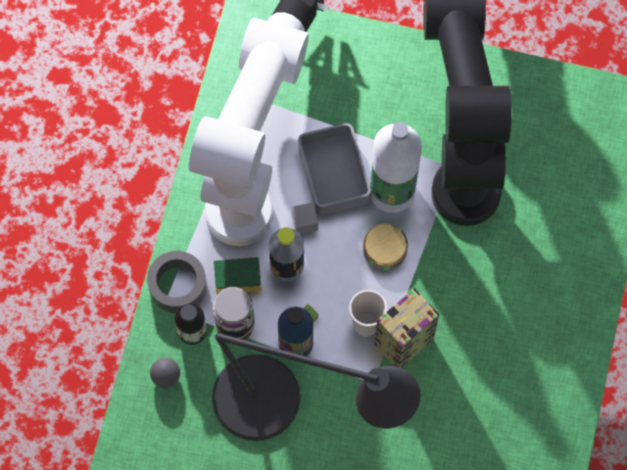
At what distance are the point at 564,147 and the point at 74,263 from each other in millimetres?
1324

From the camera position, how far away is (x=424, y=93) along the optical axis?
12.111 feet

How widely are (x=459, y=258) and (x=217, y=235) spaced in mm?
467

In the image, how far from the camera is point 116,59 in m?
4.59

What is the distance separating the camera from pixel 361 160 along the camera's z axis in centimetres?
359.3

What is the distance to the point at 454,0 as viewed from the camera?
3485mm

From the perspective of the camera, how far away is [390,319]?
11.042 ft

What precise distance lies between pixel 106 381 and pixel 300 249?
3.387 ft

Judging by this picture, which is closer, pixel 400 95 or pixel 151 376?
pixel 151 376

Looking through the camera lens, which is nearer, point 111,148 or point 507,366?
point 507,366

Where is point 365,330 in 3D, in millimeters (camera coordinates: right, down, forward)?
(97, 177, 3467)

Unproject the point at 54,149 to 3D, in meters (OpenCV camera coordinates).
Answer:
(-0.626, -0.207, 4.514)

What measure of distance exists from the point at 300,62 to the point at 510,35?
1.23 meters

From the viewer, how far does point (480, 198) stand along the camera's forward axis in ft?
11.65

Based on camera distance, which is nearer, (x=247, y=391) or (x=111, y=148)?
(x=247, y=391)

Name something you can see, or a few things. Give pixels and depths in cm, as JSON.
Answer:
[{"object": "box", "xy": [406, 328], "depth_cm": 336.0}]

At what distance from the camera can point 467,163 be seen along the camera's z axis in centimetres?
341.0

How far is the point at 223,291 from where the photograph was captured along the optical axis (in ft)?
11.23
